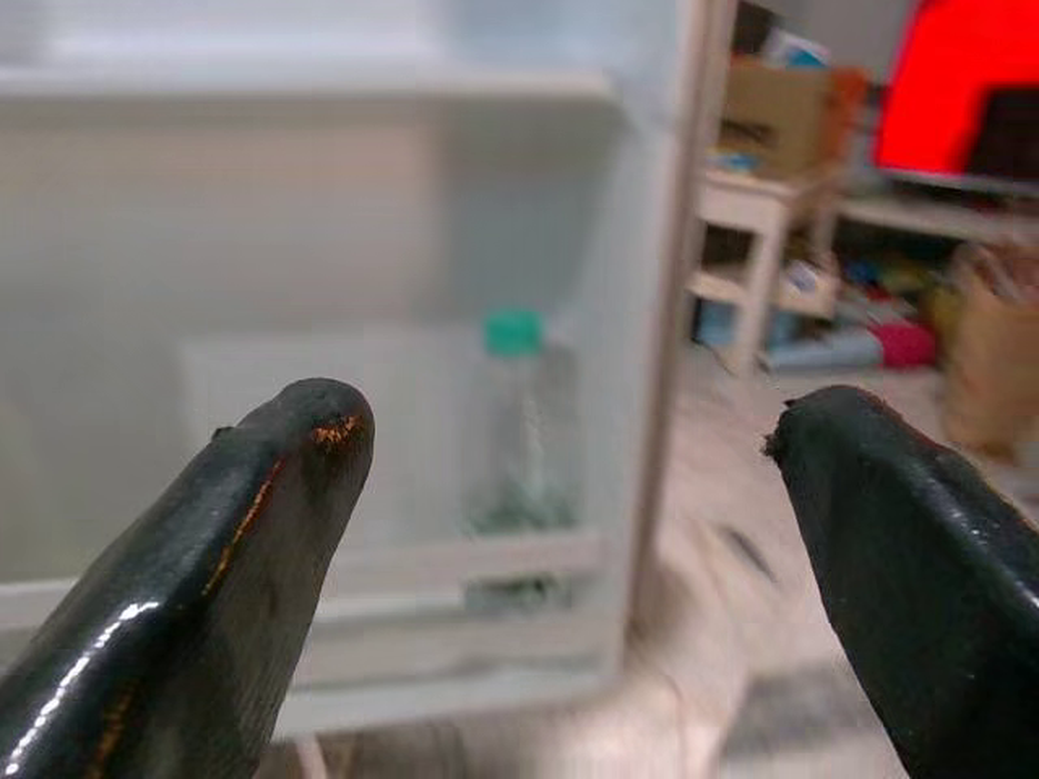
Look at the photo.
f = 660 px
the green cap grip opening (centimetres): 2.9
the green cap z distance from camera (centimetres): 32.8
